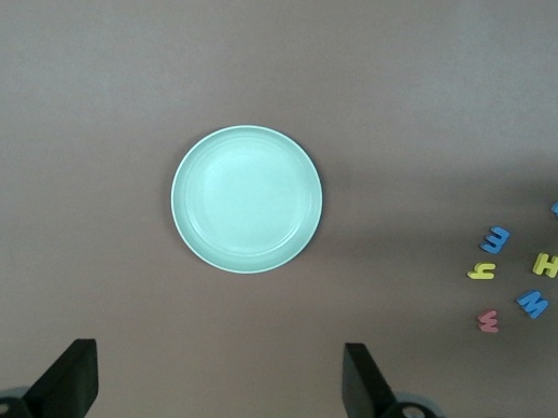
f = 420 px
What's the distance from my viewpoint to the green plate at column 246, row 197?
57.2 cm

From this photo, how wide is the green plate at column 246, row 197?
19.8 cm

